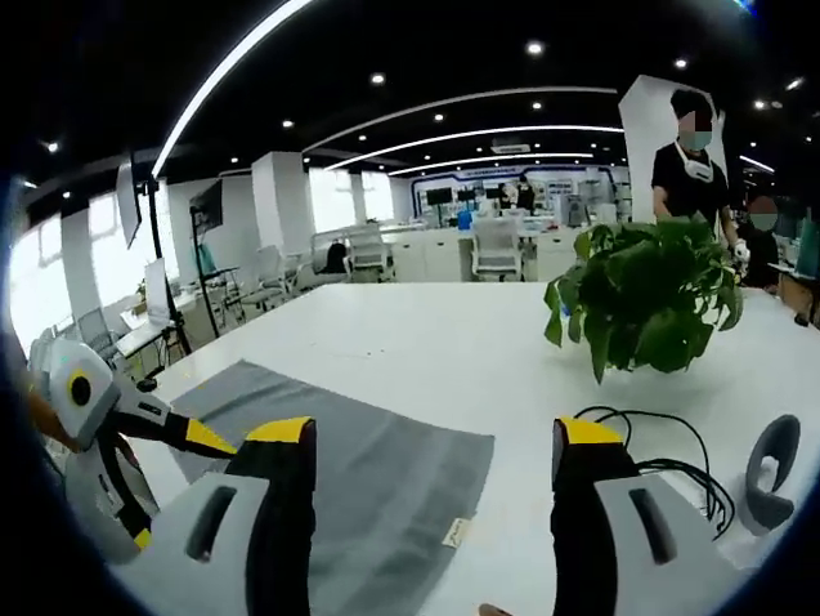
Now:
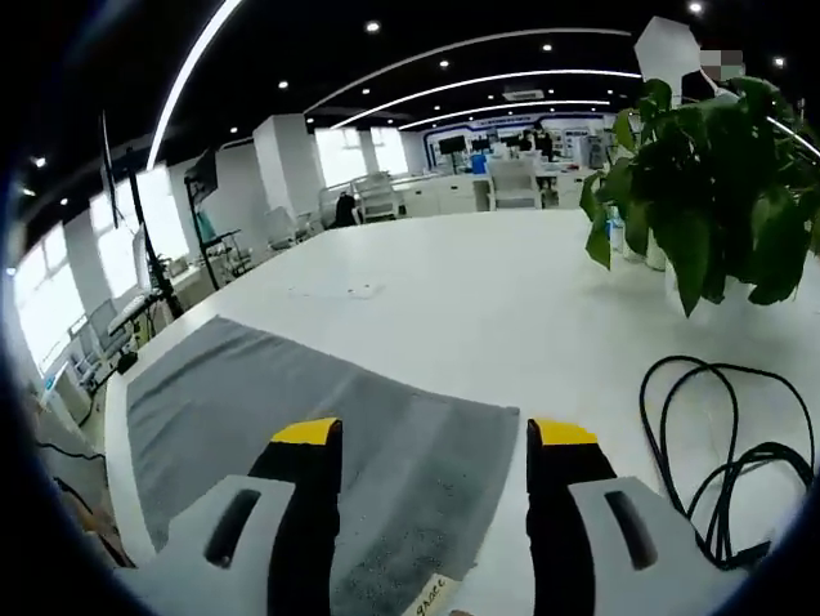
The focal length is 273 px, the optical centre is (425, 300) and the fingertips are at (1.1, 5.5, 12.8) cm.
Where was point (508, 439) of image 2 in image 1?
[487, 458]
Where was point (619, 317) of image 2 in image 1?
[560, 382]
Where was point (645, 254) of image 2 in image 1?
[578, 343]
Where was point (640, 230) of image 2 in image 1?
[577, 328]
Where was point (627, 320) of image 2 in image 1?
[565, 383]
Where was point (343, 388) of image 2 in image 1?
[384, 428]
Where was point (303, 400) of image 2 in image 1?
[350, 437]
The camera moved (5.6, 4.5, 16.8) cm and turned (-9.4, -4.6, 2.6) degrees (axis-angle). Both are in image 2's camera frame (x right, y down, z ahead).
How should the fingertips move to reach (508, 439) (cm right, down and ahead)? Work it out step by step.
Match in image 1: (487, 458)
Lens distortion: too large to triangulate
Depth by eye ~ 18.0 cm
Right of the camera ~ 6.3 cm
Down from the camera ~ 10.6 cm
Offset = (right, down, depth) - fingertips = (6.3, 10.6, 18.0) - (1.1, 5.5, 12.8) = (5.2, 5.1, 5.2) cm
Between the fingers? no
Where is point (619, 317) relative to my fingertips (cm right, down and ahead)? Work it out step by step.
Match in image 1: (560, 382)
Lens distortion: too large to triangulate
Depth by eye ~ 26.9 cm
Right of the camera ~ 23.5 cm
Down from the camera ~ 2.1 cm
Offset = (right, down, depth) - fingertips = (23.5, 2.1, 26.9) - (1.1, 5.5, 12.8) = (22.4, -3.4, 14.1) cm
Between the fingers? no
